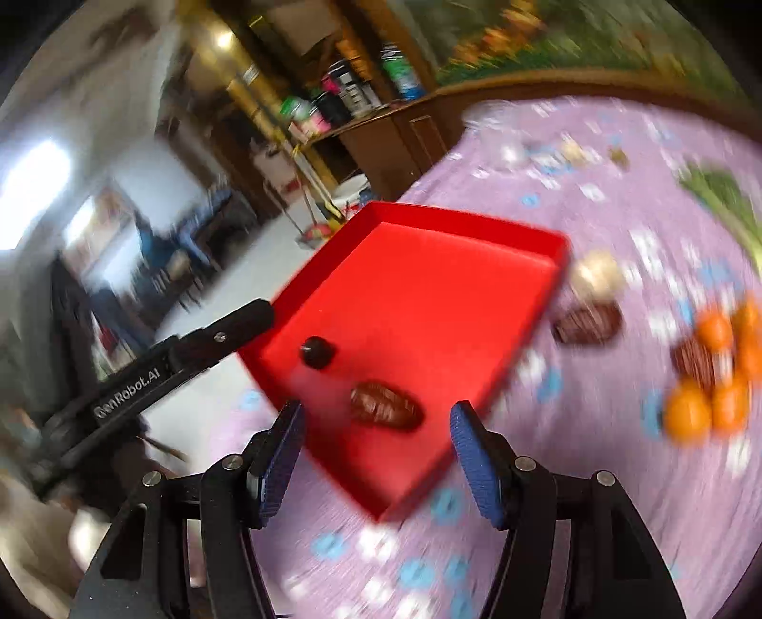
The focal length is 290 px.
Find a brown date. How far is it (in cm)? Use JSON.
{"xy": [386, 404], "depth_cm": 18.1}
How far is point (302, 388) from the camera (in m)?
0.25
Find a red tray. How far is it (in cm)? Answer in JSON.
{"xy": [429, 266], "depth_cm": 26.6}
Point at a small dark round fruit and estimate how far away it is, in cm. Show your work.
Position in the image: (317, 352)
Endpoints: (301, 344), (331, 361)
Span in pixels = √((331 − 301)² + (361 − 344)²) = 34 px
Physical span ≈ 3.0 cm
Distance = focal length × physical span / span in pixels = 290 × 3.0 / 34 = 25.6 cm
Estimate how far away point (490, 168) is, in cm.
34.0
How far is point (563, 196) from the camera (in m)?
0.24
